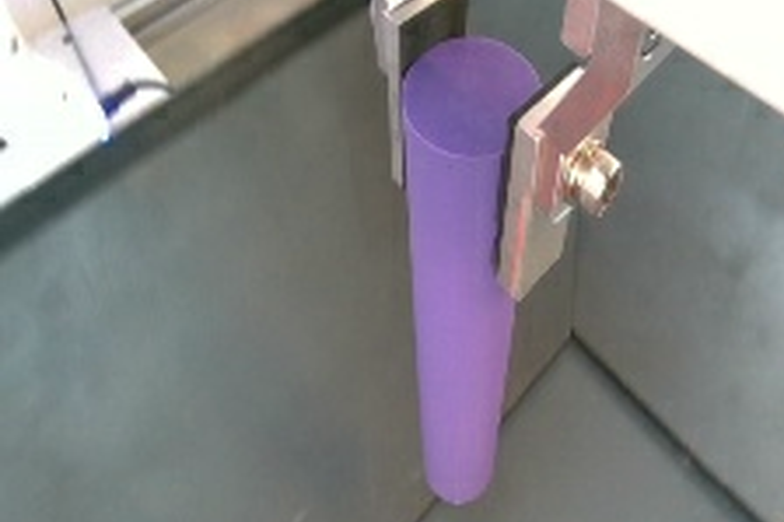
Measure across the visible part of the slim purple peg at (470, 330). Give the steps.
True size ≈ 15.6 cm
Endpoints: (470, 40), (470, 499)
Size in pixels = 499 - 40 = 459 px
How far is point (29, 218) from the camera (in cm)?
24.2
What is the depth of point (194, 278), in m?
0.268
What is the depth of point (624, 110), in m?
0.376
